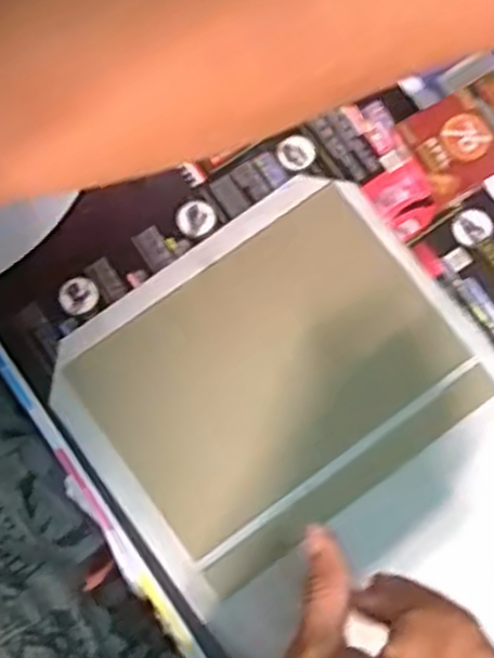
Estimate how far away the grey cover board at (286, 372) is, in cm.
50.6
